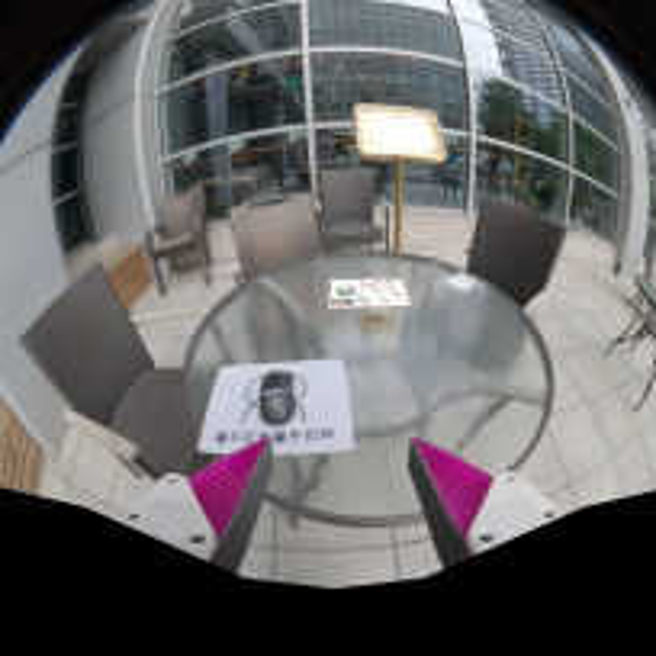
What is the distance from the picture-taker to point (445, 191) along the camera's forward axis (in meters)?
2.900

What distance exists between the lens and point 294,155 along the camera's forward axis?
2.941 metres

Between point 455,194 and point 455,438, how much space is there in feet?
11.075

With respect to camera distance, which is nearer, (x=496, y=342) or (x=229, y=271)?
(x=496, y=342)

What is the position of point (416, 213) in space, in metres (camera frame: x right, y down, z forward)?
(0.968, -1.267, 2.824)

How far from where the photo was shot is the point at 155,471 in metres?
0.594

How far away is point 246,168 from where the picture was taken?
119.08 inches

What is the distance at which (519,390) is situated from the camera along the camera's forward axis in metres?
0.463

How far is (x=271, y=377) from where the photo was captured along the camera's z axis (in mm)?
515

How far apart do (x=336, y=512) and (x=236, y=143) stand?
3435mm

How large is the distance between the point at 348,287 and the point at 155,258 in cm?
246.0

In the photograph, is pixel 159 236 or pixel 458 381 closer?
pixel 458 381

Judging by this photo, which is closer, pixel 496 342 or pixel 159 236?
pixel 496 342

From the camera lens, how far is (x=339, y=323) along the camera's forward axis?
26.84 inches

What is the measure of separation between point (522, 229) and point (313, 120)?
2.297 metres

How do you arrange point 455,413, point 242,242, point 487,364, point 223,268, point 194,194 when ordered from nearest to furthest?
point 455,413
point 487,364
point 242,242
point 194,194
point 223,268

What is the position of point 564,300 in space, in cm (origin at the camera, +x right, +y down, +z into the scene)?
(244.2, -30.1, 211.6)

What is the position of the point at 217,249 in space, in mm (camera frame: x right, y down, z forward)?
(-1364, -970, 3178)

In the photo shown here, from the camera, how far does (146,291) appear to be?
2.741 m

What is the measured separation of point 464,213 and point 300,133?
2076mm

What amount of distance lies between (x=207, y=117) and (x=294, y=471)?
12.001ft

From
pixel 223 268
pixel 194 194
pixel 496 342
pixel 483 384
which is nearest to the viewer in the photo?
pixel 483 384

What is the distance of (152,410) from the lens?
35.05 inches
